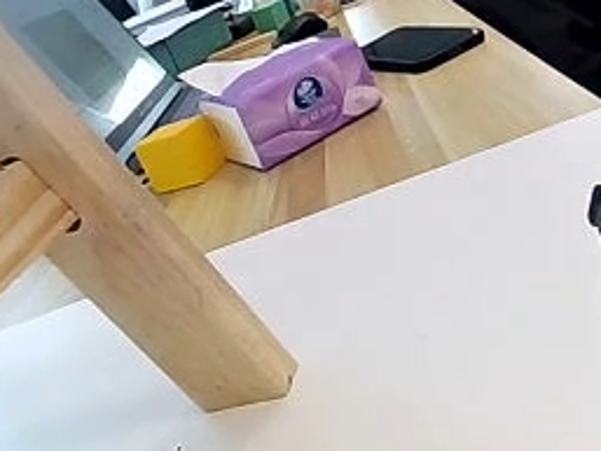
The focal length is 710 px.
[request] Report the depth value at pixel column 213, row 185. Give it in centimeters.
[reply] about 59.0 centimeters
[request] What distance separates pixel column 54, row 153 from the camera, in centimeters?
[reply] about 21.3 centimeters
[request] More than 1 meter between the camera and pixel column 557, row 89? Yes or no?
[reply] no
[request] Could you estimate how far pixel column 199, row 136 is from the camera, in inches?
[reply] about 23.6 inches
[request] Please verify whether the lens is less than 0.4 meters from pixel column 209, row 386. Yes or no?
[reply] yes
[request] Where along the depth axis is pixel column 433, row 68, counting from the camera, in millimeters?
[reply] about 663 millimeters
